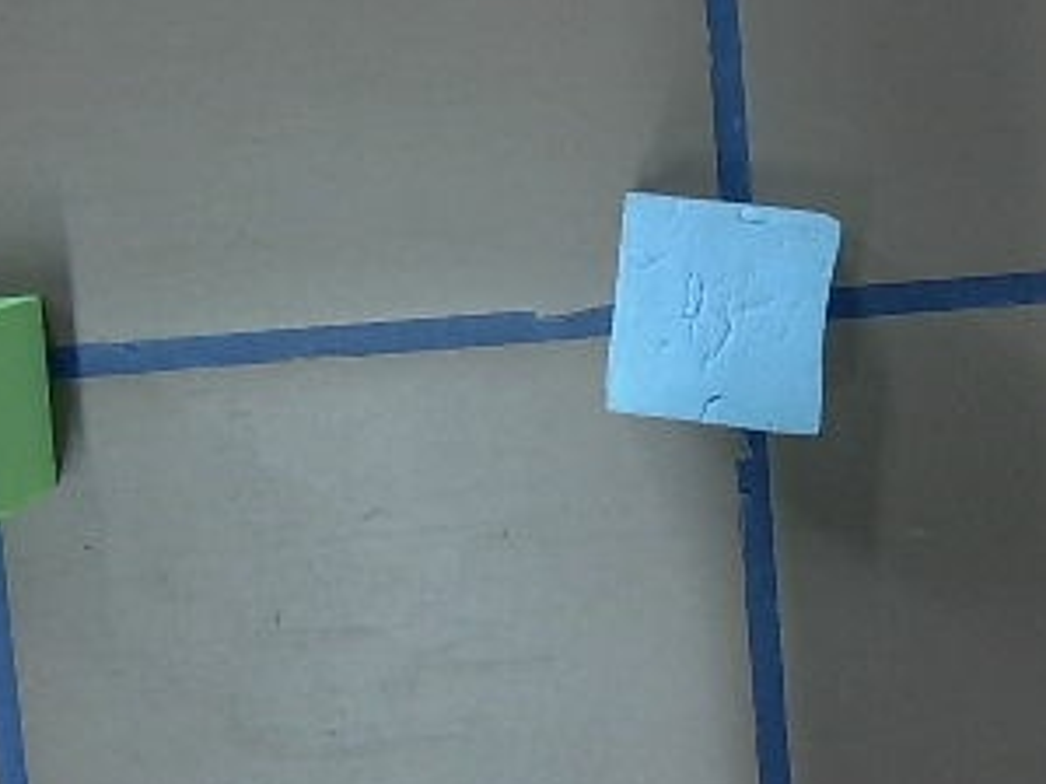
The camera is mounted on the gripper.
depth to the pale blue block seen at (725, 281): 18in
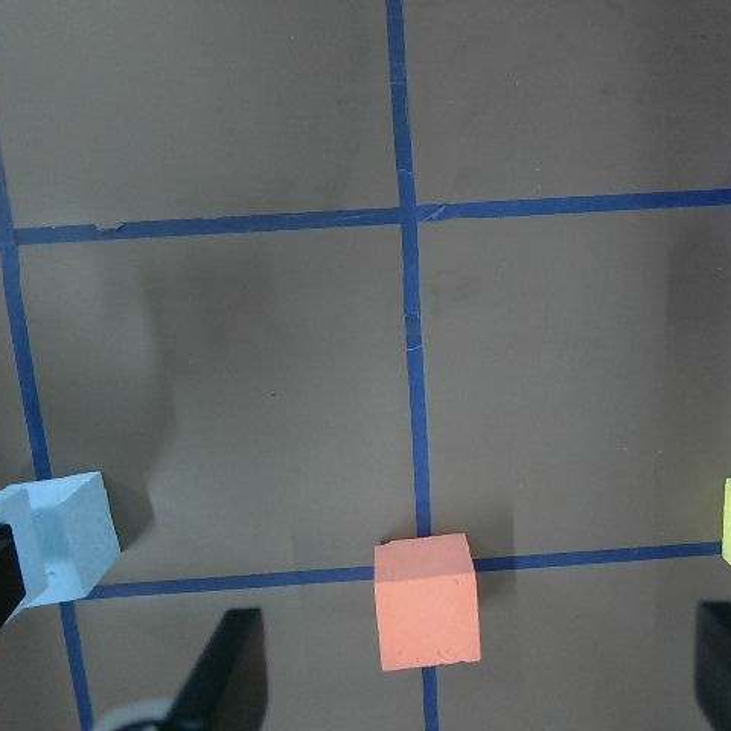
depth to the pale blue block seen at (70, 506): 16in
